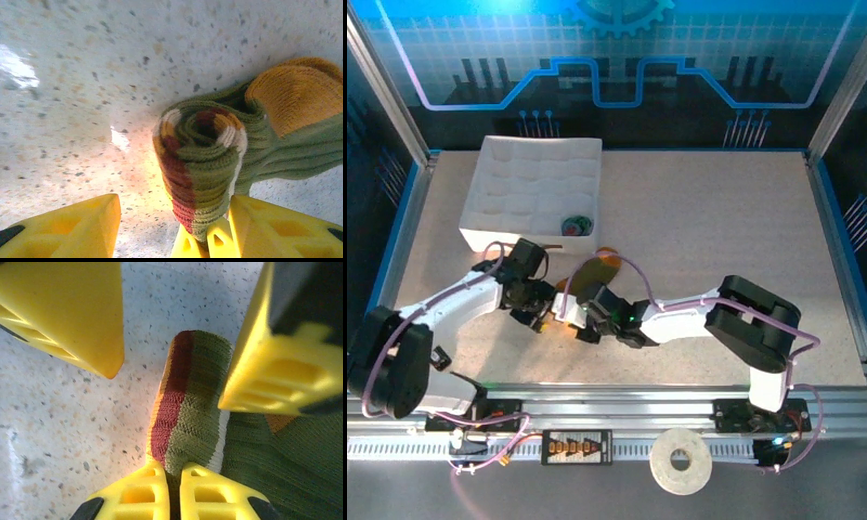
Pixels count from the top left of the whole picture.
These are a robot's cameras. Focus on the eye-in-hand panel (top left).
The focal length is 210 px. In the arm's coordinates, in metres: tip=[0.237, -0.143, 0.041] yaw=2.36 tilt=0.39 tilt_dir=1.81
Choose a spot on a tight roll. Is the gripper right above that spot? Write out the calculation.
Tight roll: pixel (199, 156)
Spot straight below the gripper: (173, 204)
Error right in the picture ≈ 0.011 m
Error up in the picture ≈ 0.025 m
Picture right, in the arm's axes = (cos(yaw), sin(yaw)) = (cos(2.36), sin(2.36)) = (-0.710, 0.704)
Picture up, in the arm's axes = (-sin(yaw), cos(yaw)) = (-0.704, -0.710)
Move = error right * picture right + error up * picture up = 0.011 * (-0.710, 0.704) + 0.025 * (-0.704, -0.710) = (-0.025, -0.010) m
Target = tip + move = (0.237, -0.143) + (-0.025, -0.010) = (0.212, -0.153) m
Length of the move = sqrt((-0.025)^2 + (-0.010)^2) = 0.027 m
Lined up (within 0.02 m)? 0.027 >= 0.02, so no
